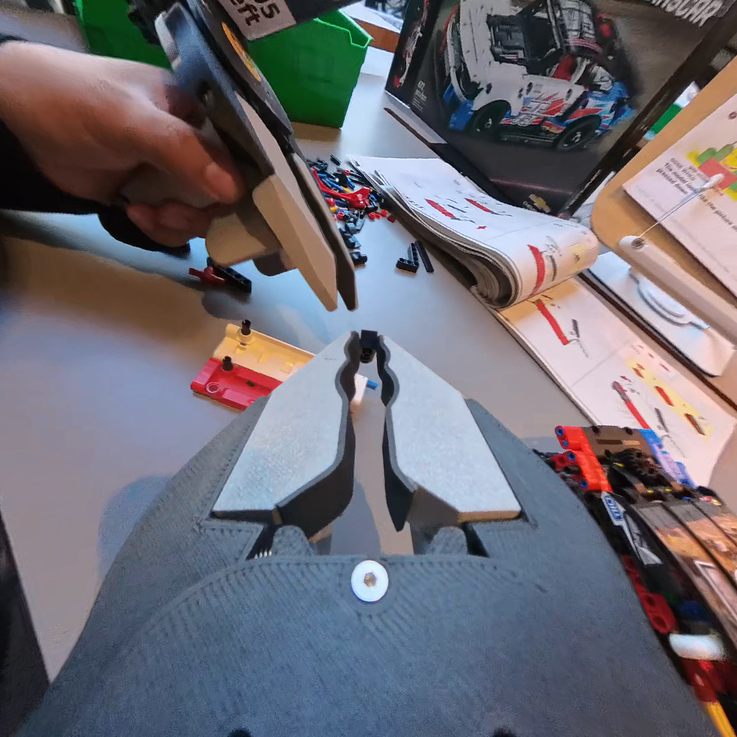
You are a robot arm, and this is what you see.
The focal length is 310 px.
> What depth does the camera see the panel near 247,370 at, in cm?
19.3
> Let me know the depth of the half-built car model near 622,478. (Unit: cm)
18.5
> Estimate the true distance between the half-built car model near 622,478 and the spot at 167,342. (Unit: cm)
29.1
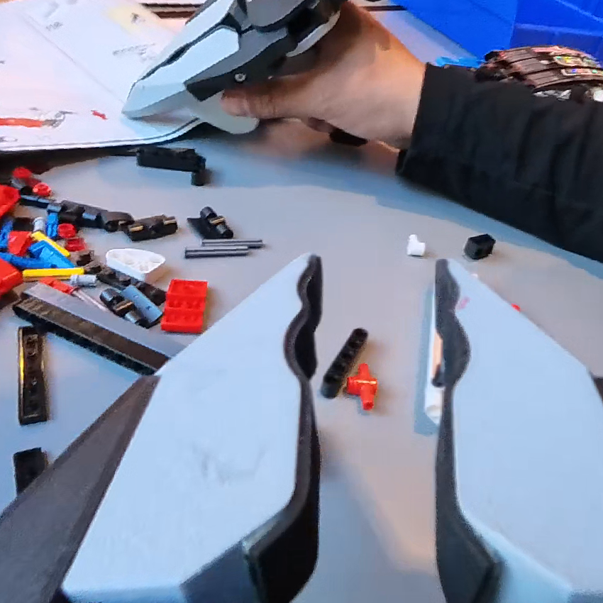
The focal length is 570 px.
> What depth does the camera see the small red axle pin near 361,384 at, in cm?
23.1
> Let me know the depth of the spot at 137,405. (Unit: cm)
9.2
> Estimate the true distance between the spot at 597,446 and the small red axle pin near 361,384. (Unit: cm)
15.7
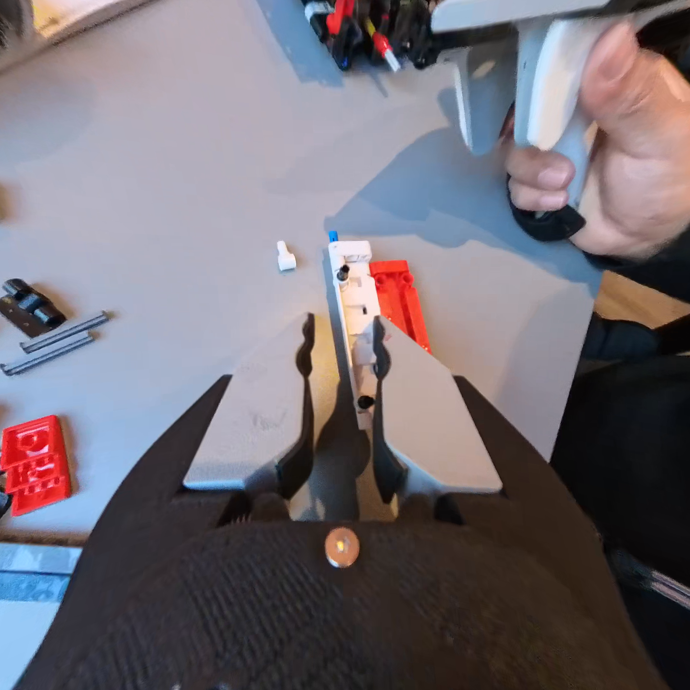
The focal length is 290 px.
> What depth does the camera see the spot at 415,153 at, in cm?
20.3
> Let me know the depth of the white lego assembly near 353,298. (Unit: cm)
15.5
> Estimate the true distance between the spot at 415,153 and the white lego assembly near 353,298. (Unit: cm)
12.7
